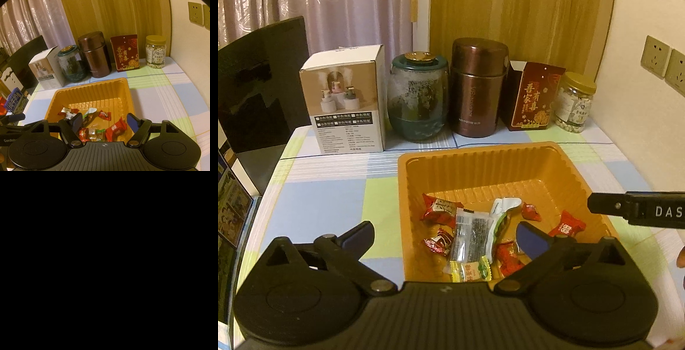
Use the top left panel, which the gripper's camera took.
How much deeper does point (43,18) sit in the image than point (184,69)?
53.8 centimeters
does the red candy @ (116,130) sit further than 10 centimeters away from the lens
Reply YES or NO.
YES
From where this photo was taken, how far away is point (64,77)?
48.2 centimeters
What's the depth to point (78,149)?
5.1 centimeters
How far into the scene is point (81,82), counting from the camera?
45.9 centimeters
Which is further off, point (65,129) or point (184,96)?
point (184,96)
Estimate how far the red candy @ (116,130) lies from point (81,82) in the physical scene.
29.9 centimeters
